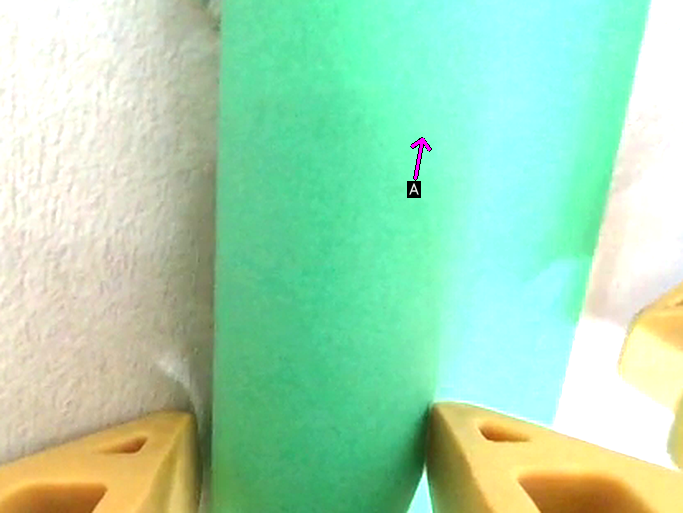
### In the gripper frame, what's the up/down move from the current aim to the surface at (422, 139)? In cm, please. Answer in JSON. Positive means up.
{"up_cm": 5}

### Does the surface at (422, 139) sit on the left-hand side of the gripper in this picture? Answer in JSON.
{"estimate": false}

